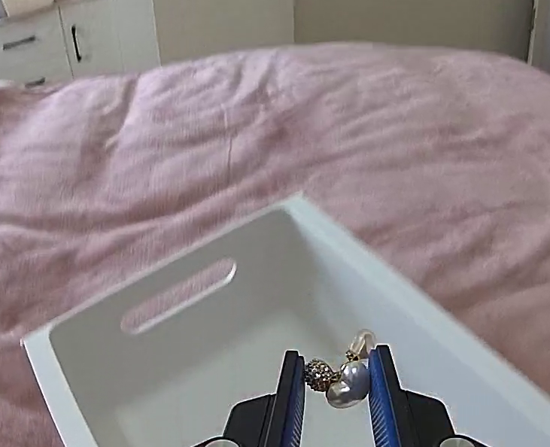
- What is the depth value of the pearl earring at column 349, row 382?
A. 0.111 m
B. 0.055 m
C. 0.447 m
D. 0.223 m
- A. 0.111 m
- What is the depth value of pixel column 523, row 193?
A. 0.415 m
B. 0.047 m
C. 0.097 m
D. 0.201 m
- A. 0.415 m
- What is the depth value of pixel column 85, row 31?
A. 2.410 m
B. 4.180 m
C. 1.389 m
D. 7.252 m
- C. 1.389 m
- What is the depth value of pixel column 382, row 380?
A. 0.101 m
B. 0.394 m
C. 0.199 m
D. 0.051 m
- A. 0.101 m
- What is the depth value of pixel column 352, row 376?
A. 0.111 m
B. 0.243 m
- A. 0.111 m
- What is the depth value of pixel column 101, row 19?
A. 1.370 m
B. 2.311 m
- A. 1.370 m
